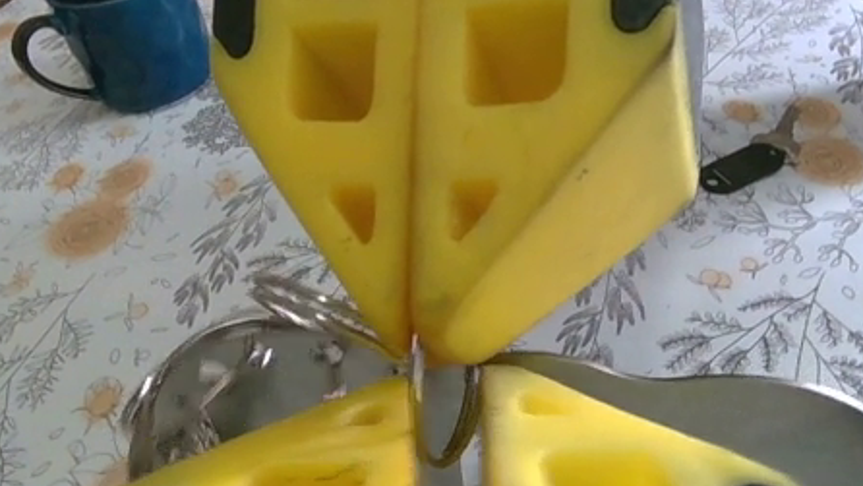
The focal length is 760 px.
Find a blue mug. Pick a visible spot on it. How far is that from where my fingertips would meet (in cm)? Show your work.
Where the fingertips would meet: pixel (452, 408), depth ≈ 9.4 cm
Blue mug: pixel (128, 16), depth ≈ 45.0 cm
Forward = object depth − fingertip depth = 45.0 − 9.4 = 35.6 cm
Right of the fingertips ≈ -18.7 cm
Down from the fingertips ≈ -10.4 cm
Straight-line distance = √(forward² + right² + down²) = √(35.6² + (-18.7)² + (-10.4)²) = 41.5 cm
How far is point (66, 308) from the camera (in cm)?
37.1
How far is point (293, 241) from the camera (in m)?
0.391
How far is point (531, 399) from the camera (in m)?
0.082
